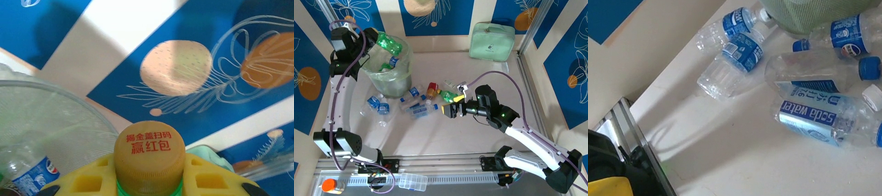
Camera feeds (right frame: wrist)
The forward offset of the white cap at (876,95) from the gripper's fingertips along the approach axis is 217 mm.
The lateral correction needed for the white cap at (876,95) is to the right.
